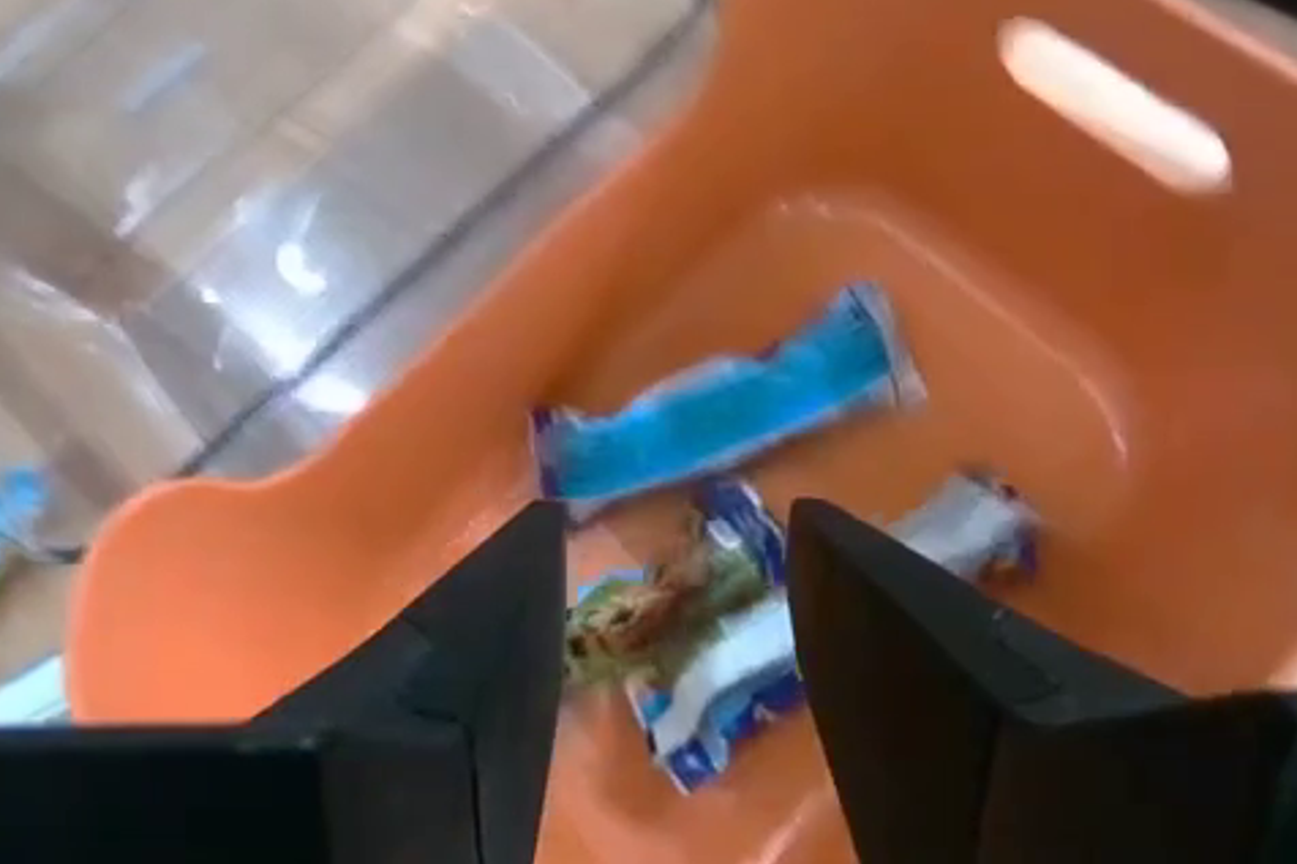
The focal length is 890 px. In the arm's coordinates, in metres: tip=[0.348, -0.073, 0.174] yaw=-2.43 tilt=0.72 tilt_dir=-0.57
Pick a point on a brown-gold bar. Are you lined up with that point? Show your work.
Brown-gold bar: pixel (666, 622)
Going straight down, the gripper lands at: (756, 619)
Gap right in the picture ≈ -0.027 m
Gap up in the picture ≈ -0.001 m
Picture right, in the arm's axes = (cos(yaw), sin(yaw)) = (cos(-2.43), sin(-2.43)) = (-0.757, -0.653)
Picture up, in the arm's axes = (-sin(yaw), cos(yaw)) = (0.653, -0.757)
Move = gap right × picture right + gap up × picture up = -0.027 × (-0.757, -0.653) + (-0.001) × (0.653, -0.757) = (0.020, 0.018) m
Goal = tip + move = (0.348, -0.073) + (0.020, 0.018) = (0.368, -0.055) m
Distance to move = √(0.020² + 0.018²) = 0.027 m
Lined up (within 0.02 m)? 0.027 ≥ 0.02, so no
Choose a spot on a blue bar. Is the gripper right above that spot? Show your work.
Blue bar: pixel (728, 407)
Going straight down, the gripper lands at: (756, 619)
Gap right in the picture ≈ -0.005 m
Gap up in the picture ≈ 0.065 m
Picture right, in the arm's axes = (cos(yaw), sin(yaw)) = (cos(-2.43), sin(-2.43)) = (-0.757, -0.653)
Picture up, in the arm's axes = (-sin(yaw), cos(yaw)) = (0.653, -0.757)
Move = gap right × picture right + gap up × picture up = -0.005 × (-0.757, -0.653) + 0.065 × (0.653, -0.757) = (0.046, -0.046) m
Goal = tip + move = (0.348, -0.073) + (0.046, -0.046) = (0.394, -0.119) m
Distance to move = √(0.046² + (-0.046)²) = 0.065 m
Lined up (within 0.02 m)? 0.065 ≥ 0.02, so no
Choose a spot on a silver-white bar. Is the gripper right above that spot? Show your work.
Silver-white bar: pixel (963, 530)
Going straight down, the gripper lands at: (756, 619)
Gap right in the picture ≈ 0.063 m
Gap up in the picture ≈ 0.025 m
Picture right, in the arm's axes = (cos(yaw), sin(yaw)) = (cos(-2.43), sin(-2.43)) = (-0.757, -0.653)
Picture up, in the arm's axes = (-sin(yaw), cos(yaw)) = (0.653, -0.757)
Move = gap right × picture right + gap up × picture up = 0.063 × (-0.757, -0.653) + 0.025 × (0.653, -0.757) = (-0.031, -0.060) m
Goal = tip + move = (0.348, -0.073) + (-0.031, -0.060) = (0.317, -0.133) m
Distance to move = √((-0.031)² + (-0.060)²) = 0.068 m
Lined up (within 0.02 m)? 0.068 ≥ 0.02, so no
